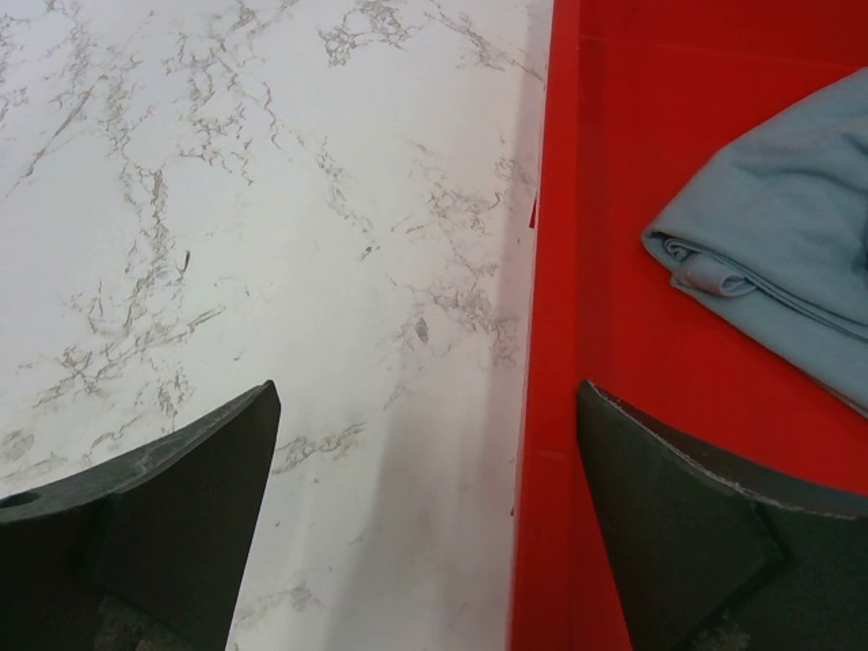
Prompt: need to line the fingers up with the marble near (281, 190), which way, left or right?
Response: left

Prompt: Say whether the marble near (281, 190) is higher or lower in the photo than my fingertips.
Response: higher

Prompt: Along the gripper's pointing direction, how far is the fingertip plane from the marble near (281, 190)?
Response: 17.0 cm

